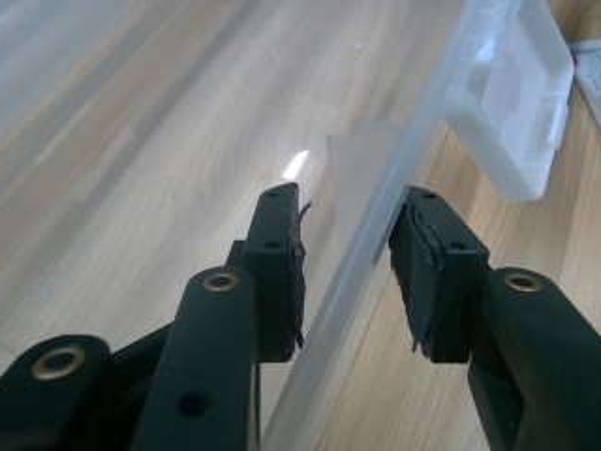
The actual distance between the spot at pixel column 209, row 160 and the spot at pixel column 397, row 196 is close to one hundred forty-nine millimetres.
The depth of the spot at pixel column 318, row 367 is eighty-three millimetres.
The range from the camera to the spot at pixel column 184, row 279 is one hundred ninety millimetres.
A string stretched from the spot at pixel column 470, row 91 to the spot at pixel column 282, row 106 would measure one hundred forty-four millimetres.
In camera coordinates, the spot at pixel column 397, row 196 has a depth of ninety-four millimetres.
